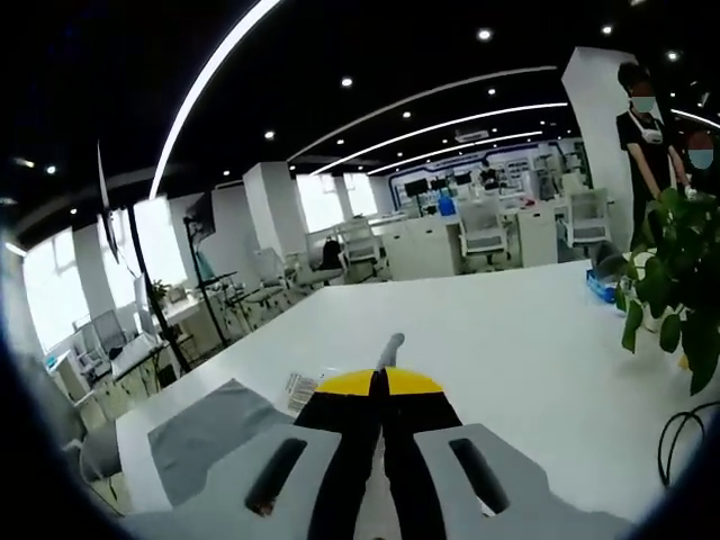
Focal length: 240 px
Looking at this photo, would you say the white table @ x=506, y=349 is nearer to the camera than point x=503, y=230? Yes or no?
yes
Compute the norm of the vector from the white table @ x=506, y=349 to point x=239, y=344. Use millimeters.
about 848 mm
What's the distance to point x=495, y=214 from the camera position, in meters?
about 2.232 m
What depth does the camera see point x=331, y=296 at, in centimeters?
about 106.2 cm
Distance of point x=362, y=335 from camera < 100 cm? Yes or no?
yes
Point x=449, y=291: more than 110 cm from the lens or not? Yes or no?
no
